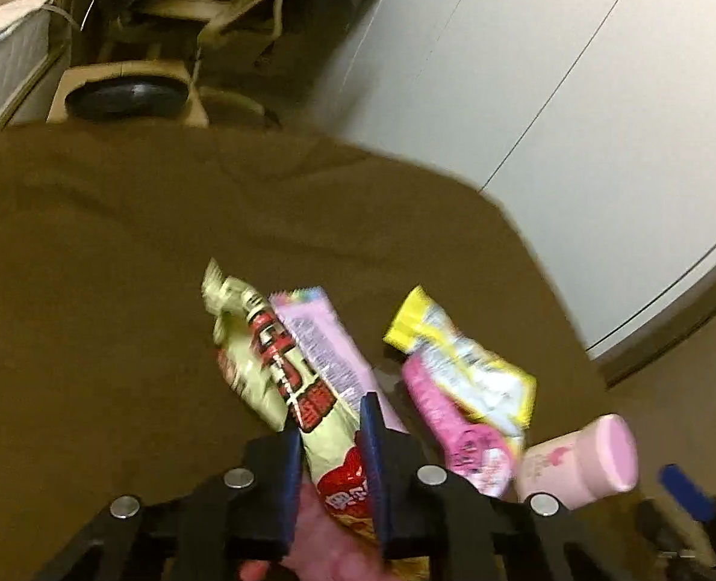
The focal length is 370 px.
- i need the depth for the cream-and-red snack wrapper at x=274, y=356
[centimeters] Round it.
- 13 centimeters
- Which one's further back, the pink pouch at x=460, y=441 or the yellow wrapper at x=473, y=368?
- The yellow wrapper
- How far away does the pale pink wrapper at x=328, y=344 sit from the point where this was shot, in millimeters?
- 176 millimeters
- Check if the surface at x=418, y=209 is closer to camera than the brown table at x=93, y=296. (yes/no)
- No
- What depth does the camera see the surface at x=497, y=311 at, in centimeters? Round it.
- 29 centimeters
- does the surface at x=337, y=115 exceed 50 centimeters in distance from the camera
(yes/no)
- Yes
